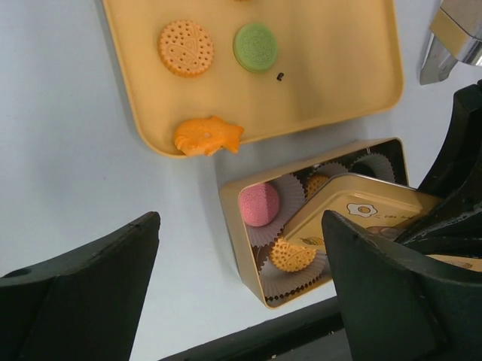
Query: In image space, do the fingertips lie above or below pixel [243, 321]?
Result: Above.
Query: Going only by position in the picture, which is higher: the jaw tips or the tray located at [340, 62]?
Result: The tray located at [340, 62].
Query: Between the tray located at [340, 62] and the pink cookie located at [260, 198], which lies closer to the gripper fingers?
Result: The pink cookie.
